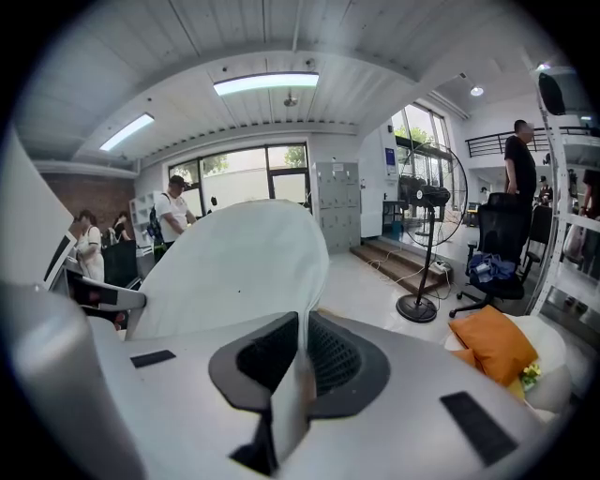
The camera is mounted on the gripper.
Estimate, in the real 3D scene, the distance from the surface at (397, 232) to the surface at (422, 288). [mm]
2859 millimetres
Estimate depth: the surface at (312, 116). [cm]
283.6 centimetres
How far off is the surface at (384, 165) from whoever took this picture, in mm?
3778 millimetres
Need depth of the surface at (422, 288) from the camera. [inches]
51.1 inches
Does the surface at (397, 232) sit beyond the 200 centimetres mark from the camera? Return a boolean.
true
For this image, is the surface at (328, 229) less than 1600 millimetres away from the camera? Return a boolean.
false
